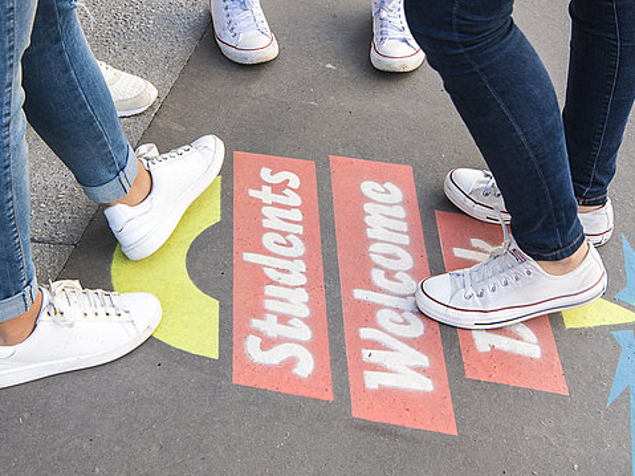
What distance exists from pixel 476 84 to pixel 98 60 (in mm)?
1356

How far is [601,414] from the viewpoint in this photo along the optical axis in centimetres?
165

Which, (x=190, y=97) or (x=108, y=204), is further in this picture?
(x=190, y=97)

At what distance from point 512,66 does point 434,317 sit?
620 mm

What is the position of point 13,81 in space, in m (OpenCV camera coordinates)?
(-0.47, -0.24, 1.25)

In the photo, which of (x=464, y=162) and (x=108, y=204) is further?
(x=464, y=162)

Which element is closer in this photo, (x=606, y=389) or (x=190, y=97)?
(x=606, y=389)

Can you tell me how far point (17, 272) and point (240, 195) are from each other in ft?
2.36

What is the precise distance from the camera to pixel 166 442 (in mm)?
1573

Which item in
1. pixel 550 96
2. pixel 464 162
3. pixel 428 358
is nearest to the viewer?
pixel 550 96

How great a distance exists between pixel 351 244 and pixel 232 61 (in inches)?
32.0

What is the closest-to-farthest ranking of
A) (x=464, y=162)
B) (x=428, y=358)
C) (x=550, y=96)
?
1. (x=550, y=96)
2. (x=428, y=358)
3. (x=464, y=162)

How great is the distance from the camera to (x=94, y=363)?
5.49 feet

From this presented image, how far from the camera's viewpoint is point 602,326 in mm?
1808

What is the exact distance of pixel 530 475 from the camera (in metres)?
1.55

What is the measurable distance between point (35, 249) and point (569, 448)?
1256mm

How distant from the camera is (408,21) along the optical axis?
1417mm

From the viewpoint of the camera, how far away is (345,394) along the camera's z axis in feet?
5.47

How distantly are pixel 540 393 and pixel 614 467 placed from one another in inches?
8.0

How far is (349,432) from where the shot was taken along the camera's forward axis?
1603 mm

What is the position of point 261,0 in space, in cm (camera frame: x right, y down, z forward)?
(-19, -79, 268)

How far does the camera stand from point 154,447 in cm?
156

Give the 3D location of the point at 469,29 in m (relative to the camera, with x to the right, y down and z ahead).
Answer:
(0.26, -0.35, 1.33)
